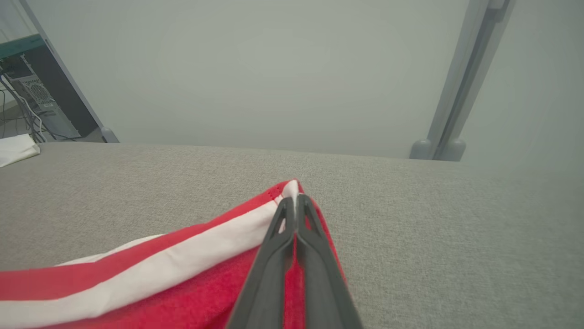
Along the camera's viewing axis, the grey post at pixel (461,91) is 42 centimetres out.
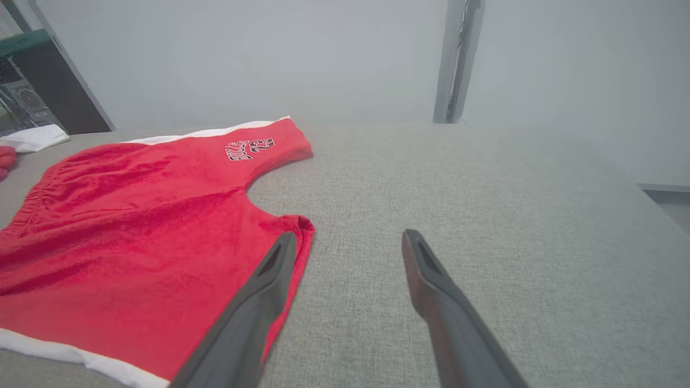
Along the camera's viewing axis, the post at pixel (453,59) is 55 centimetres out.
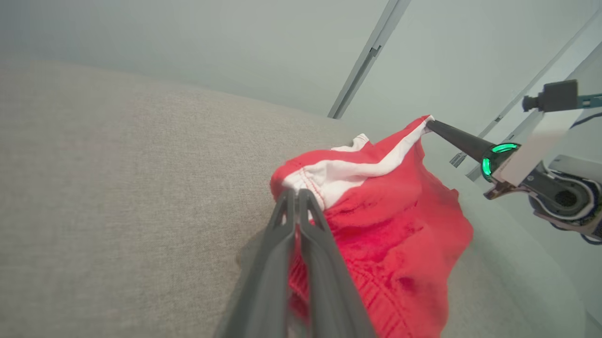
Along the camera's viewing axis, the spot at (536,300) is 27 centimetres out.
